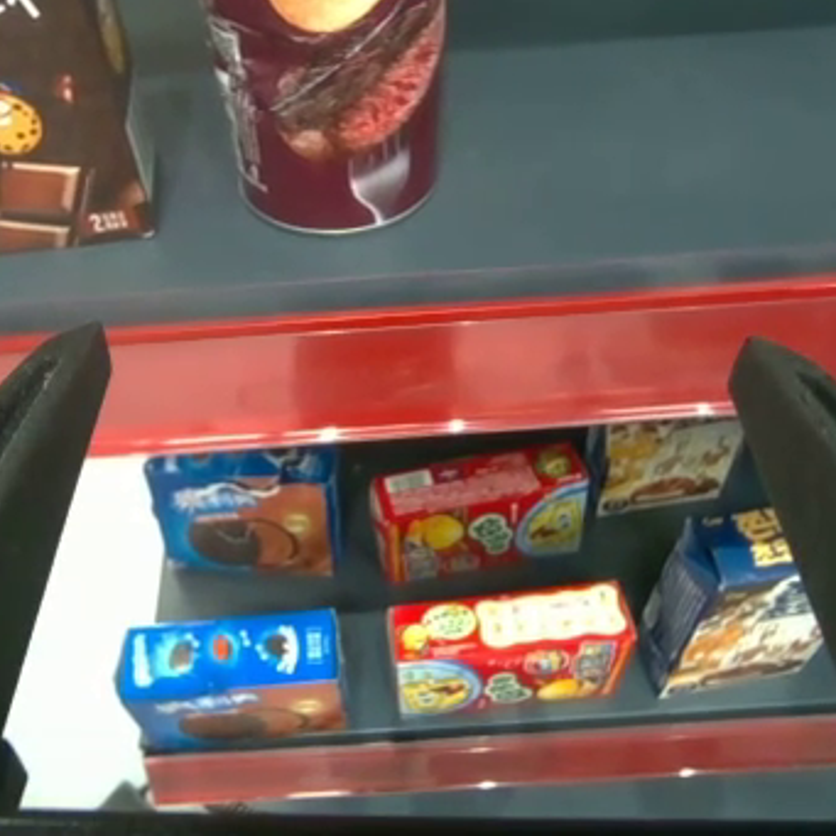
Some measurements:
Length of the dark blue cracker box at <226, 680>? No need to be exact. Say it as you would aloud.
fourteen centimetres

